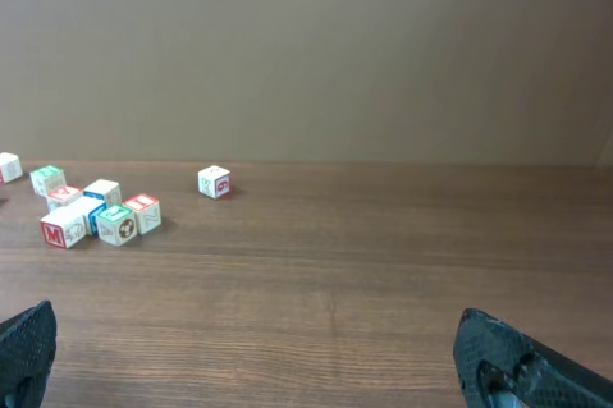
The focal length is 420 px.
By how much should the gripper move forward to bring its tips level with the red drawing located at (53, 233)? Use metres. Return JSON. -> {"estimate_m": 0.291}
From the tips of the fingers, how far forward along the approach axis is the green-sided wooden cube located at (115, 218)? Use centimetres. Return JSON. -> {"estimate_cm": 30.0}
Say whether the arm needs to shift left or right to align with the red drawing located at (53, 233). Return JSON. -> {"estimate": "left"}
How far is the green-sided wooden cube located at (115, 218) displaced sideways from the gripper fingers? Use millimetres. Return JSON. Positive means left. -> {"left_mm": 147}
